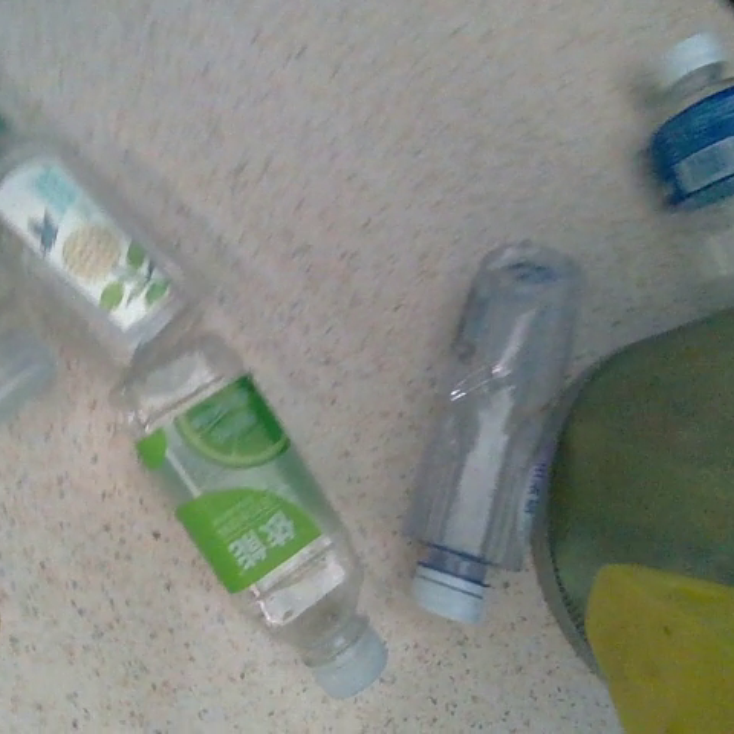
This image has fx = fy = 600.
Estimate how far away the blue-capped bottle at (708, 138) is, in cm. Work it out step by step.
Real size ≈ 15.4 cm
Opposite edges: (708, 34), (708, 303)
Size in pixels = 303 - 34 = 269 px
Depth = focal length · real size / size in pixels = 600 · 15.4 / 269 = 34.3 cm
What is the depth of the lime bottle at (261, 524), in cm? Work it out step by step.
Real size ≈ 15.9 cm
Opposite edges: (159, 359), (363, 687)
Size in pixels = √((363 - 159)² + (687 - 359)²) = 386 px
Depth = focal length · real size / size in pixels = 600 · 15.9 / 386 = 24.7 cm
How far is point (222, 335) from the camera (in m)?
0.303
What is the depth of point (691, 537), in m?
0.216
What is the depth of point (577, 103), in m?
0.372
